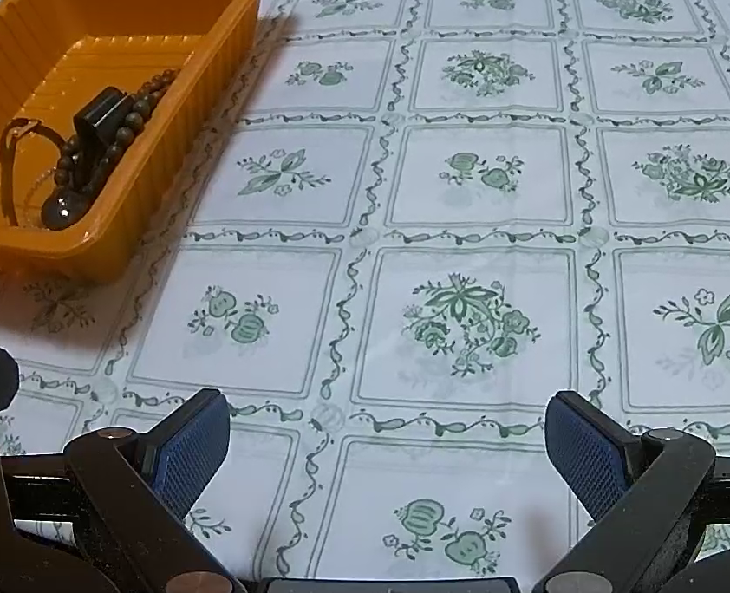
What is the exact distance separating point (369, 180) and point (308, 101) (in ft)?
0.256

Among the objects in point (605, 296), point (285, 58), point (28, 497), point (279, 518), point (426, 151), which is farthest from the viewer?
point (285, 58)

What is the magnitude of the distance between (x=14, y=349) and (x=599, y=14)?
0.397 meters

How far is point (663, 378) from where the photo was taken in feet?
0.722

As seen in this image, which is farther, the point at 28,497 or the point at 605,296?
the point at 605,296

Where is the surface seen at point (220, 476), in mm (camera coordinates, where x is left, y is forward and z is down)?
(53, 229, 67)

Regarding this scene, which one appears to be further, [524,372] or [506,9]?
[506,9]

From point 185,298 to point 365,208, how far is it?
0.302 ft

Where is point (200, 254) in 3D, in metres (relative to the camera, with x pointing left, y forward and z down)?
(0.077, 0.296, -0.019)

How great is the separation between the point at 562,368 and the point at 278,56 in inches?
10.62

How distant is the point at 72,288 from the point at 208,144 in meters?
0.110

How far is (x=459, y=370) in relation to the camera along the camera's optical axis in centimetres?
23.9

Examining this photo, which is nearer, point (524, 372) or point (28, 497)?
point (28, 497)

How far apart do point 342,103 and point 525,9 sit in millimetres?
146

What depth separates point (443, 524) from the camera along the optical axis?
0.206m

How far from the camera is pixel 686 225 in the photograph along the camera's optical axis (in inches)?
10.11

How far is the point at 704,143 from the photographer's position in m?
0.286

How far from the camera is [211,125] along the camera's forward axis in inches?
13.95

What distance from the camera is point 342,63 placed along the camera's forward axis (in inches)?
14.67

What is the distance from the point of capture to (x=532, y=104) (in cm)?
32.6

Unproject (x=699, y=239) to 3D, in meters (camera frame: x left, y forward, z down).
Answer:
(-0.144, 0.252, -0.022)

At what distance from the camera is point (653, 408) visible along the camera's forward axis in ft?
0.704

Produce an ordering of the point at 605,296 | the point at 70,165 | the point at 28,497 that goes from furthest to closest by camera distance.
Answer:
the point at 70,165
the point at 605,296
the point at 28,497
